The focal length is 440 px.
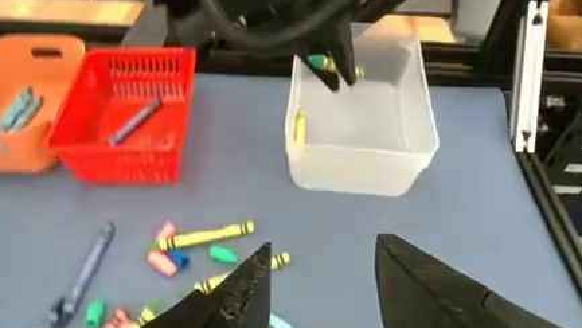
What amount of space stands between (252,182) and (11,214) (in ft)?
0.691

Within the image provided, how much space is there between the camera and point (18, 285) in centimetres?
31.6

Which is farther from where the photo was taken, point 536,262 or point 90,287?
point 536,262

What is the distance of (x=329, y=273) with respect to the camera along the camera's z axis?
1.120ft

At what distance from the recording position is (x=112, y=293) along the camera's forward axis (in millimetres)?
317

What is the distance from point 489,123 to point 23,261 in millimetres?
472

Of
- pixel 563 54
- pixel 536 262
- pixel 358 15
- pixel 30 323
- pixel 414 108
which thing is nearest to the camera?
pixel 30 323

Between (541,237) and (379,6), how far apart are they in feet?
0.889

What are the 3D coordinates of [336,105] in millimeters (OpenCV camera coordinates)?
(49, -64, 483)

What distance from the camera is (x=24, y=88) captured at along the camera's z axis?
0.469 metres

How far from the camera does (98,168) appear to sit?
36.8cm

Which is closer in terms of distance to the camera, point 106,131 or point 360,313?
point 360,313

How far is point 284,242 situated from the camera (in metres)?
0.359

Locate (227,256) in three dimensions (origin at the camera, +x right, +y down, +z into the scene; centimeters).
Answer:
(-5.0, 7.2, 33.8)

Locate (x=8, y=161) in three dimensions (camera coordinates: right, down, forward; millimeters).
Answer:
(-250, -2, 373)

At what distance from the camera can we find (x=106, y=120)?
447 mm

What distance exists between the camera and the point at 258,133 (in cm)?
45.2

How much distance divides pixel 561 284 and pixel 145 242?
0.337 metres

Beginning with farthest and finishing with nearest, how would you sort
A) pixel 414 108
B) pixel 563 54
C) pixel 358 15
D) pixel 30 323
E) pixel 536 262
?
pixel 563 54, pixel 358 15, pixel 414 108, pixel 536 262, pixel 30 323

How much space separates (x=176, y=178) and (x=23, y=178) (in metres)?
0.144

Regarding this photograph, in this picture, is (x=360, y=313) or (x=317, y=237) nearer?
(x=360, y=313)

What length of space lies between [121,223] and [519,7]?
45.0cm

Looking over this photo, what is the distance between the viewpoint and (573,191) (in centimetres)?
62.5
